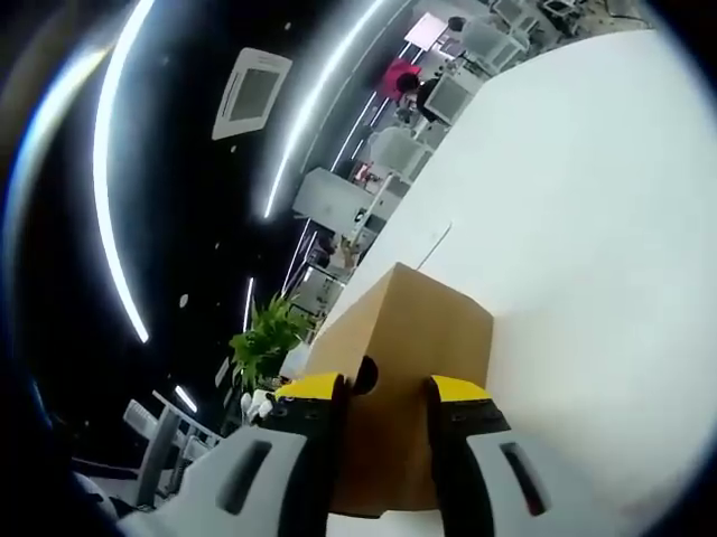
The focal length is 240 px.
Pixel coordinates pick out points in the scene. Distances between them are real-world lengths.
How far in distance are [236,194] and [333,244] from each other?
1542 millimetres

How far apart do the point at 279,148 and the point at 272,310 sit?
313.7cm

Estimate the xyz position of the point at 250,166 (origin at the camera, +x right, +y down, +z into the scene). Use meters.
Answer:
(-1.678, -1.401, 2.536)

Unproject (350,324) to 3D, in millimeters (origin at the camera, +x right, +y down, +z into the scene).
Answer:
(-21, 40, 173)

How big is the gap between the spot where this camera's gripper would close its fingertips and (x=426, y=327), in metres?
0.030

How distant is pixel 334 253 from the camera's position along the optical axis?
307.2cm

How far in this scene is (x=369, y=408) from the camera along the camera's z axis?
97 millimetres

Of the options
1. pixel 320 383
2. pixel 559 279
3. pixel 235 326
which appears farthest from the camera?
pixel 235 326

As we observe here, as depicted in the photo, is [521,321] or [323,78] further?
[323,78]

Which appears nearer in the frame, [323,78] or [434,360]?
[434,360]

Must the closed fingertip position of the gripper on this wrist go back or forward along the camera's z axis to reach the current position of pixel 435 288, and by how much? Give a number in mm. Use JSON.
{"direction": "forward", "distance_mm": 25}

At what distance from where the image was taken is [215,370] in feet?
12.033

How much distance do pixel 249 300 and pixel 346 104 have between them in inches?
190.13

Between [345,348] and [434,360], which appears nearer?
[434,360]

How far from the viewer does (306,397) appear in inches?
3.43

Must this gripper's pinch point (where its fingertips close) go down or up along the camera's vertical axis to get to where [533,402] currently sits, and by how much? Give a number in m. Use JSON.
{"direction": "down", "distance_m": 0.020}

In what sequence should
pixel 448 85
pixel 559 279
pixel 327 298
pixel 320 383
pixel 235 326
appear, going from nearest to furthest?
pixel 320 383, pixel 559 279, pixel 448 85, pixel 235 326, pixel 327 298

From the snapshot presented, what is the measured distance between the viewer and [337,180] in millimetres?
4673

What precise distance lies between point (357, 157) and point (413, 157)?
3.047 m

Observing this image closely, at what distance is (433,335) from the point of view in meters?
0.134

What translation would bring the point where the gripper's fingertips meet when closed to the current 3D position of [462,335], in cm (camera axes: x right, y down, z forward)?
(4.4, -1.4, 1.6)

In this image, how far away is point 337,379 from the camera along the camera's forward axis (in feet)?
0.351

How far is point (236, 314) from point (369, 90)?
574.2 cm

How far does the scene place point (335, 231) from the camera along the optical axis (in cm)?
488.6

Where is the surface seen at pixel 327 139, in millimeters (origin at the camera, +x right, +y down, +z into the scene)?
(-1093, -2902, 4453)

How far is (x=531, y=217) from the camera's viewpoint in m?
0.177

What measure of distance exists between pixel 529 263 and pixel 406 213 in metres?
0.592
